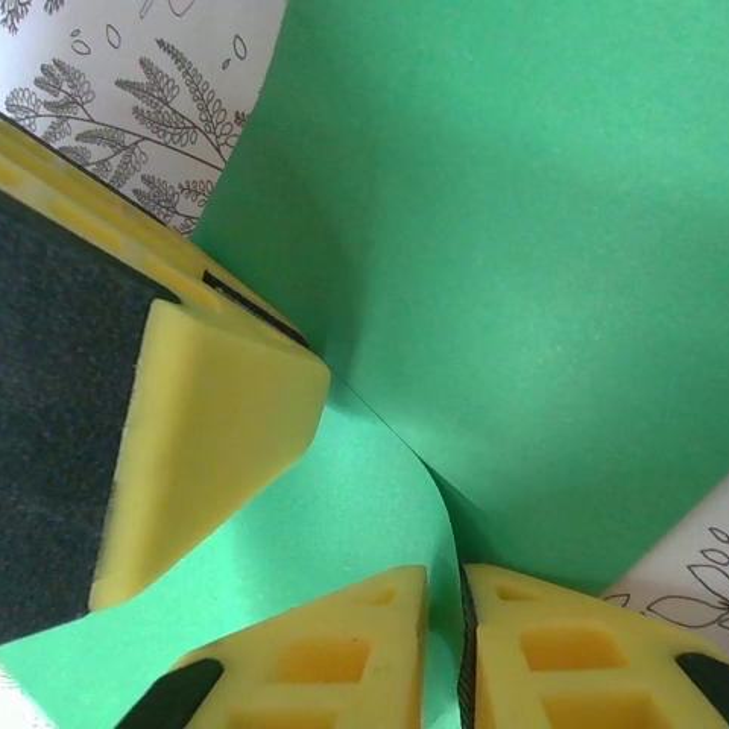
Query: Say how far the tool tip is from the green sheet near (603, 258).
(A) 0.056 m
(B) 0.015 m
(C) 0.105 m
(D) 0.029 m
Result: (A) 0.056 m
